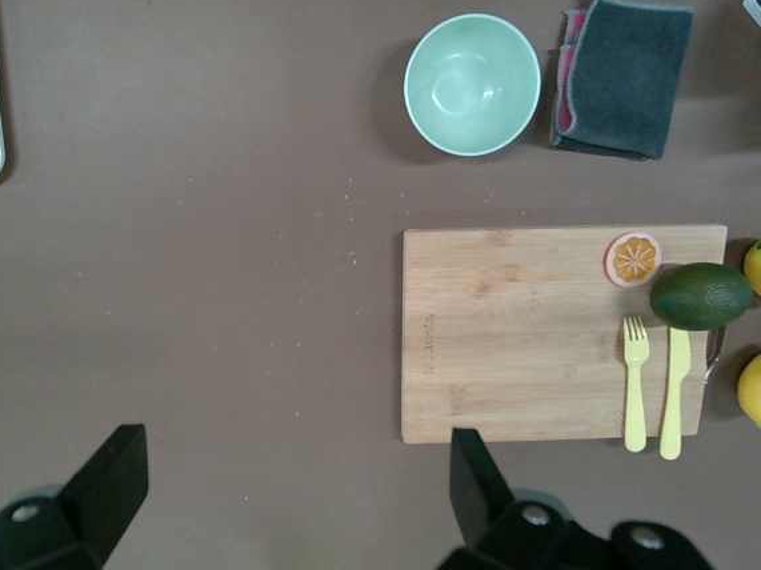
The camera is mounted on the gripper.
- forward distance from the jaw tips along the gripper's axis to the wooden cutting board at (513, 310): 36 cm
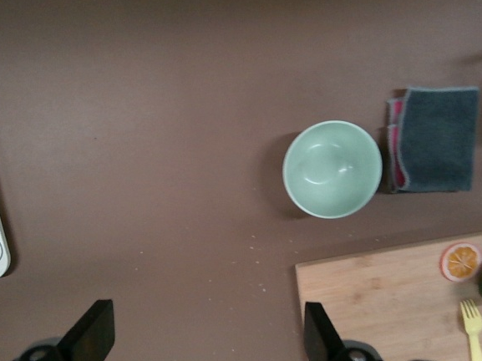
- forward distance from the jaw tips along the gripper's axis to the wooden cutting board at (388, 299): 28 cm
